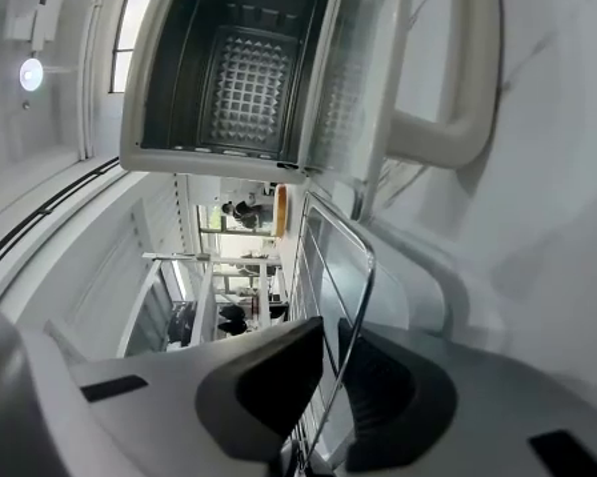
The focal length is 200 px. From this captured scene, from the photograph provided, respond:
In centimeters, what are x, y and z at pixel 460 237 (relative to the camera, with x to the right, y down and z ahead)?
(7.3, 0.1, 7.5)

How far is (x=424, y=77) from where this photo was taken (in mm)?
87

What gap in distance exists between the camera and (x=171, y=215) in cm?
420.3

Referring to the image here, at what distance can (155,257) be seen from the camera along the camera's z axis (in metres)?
1.536

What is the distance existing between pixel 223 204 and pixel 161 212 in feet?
4.255

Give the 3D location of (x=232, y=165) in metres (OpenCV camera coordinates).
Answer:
(-0.088, -0.093, 0.252)

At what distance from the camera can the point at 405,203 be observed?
11.2 cm

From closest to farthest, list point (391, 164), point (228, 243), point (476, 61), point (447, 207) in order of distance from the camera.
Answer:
point (476, 61) → point (447, 207) → point (391, 164) → point (228, 243)

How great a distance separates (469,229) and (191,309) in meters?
1.534

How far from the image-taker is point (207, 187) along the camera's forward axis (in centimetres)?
440.2

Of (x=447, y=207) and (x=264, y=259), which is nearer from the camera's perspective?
(x=447, y=207)

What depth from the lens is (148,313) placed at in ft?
4.359

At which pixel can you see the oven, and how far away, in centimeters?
[249, 49], 37.0 centimeters

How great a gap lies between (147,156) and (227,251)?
219.39 inches

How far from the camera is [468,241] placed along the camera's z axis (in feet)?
0.231

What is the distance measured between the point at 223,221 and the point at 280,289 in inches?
131.89

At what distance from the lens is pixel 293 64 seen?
1.309 feet

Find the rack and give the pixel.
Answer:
(349, 288)

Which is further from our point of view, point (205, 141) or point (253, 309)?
point (253, 309)
